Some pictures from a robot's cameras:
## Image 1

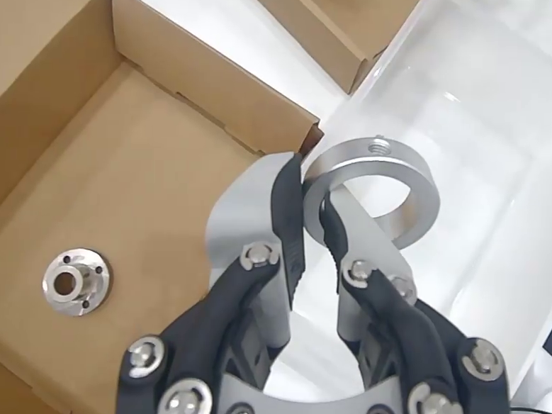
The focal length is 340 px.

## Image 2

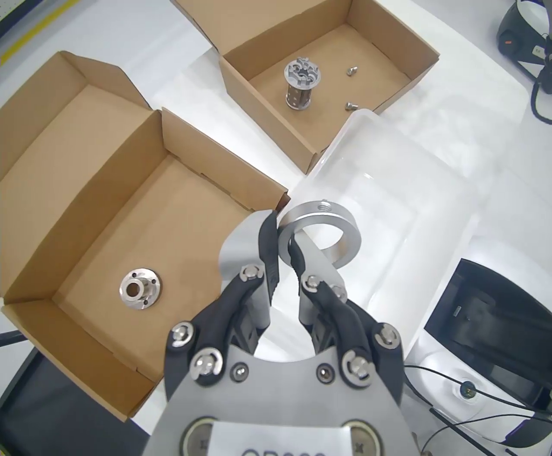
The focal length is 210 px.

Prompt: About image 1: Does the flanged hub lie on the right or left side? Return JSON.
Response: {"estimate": "left"}

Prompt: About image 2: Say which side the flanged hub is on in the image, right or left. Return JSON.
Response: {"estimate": "left"}

